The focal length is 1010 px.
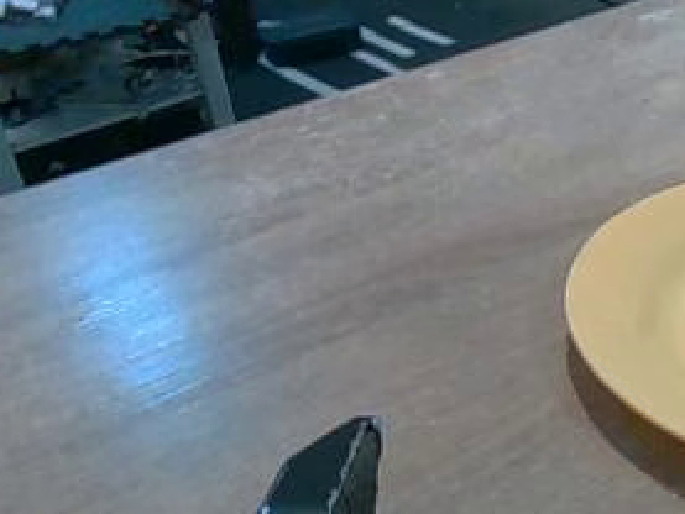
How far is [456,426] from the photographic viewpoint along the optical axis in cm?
33.1

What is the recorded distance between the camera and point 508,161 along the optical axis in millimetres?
511

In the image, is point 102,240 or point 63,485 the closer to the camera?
point 63,485

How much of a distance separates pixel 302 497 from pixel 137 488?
257 mm

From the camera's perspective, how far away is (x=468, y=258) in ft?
1.407

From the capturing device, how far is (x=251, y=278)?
440 millimetres

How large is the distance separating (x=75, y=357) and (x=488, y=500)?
0.186 metres

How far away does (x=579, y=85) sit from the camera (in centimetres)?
59.2

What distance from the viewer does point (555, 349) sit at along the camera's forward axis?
0.361m

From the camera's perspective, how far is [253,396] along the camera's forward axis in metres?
0.365

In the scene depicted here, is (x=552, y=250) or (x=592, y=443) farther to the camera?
(x=552, y=250)

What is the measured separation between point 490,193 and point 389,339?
128mm

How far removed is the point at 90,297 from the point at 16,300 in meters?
0.033

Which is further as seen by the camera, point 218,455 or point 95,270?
point 95,270

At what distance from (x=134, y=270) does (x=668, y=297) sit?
23.5 cm

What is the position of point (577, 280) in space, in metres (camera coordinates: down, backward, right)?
(0.009, -0.372, 0.089)

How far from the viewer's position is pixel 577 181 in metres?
0.480

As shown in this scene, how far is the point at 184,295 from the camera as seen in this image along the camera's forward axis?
436 mm

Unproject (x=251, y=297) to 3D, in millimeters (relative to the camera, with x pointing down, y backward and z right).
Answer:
(17, -426, -37)

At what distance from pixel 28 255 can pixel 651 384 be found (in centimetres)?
30.3

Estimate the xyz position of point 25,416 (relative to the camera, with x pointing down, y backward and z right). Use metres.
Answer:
(0.058, -0.375, -0.114)
